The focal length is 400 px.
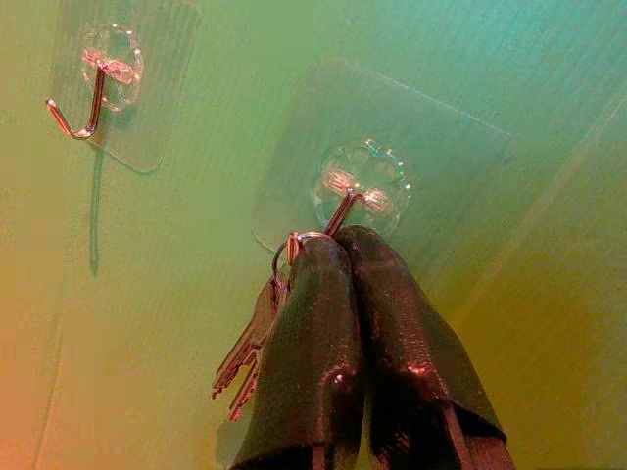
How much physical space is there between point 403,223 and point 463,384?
5.4cm

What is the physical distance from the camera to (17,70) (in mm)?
150

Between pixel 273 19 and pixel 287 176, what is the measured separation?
0.145ft

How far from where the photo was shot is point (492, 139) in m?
0.096

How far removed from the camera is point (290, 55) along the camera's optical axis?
0.111 m

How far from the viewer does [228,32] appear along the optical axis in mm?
117

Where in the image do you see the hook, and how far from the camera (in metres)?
(343, 208), 0.114 metres

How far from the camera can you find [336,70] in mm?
107

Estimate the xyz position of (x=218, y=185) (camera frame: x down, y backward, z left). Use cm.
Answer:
(-1.5, -13.0, 3.1)

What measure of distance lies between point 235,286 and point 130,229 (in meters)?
0.048

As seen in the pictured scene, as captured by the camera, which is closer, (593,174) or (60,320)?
(593,174)

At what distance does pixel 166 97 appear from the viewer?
13.0 cm

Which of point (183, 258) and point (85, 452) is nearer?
point (183, 258)

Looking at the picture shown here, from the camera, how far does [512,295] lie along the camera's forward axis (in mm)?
103

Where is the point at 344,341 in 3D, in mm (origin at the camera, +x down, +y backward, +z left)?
(18, -63, -5)

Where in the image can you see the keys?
(250, 358)

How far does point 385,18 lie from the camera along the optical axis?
0.328ft

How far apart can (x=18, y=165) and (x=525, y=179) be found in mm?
186
